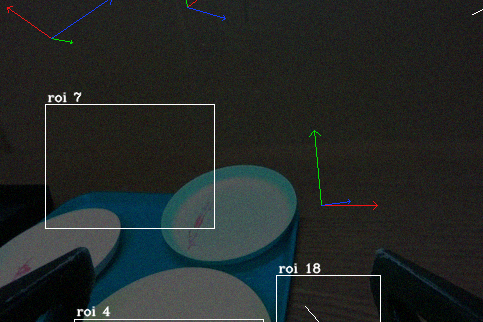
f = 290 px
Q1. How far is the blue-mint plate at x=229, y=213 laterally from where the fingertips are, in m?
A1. left by 0.004 metres

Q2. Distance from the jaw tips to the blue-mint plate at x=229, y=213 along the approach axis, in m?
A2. approximately 0.273 metres

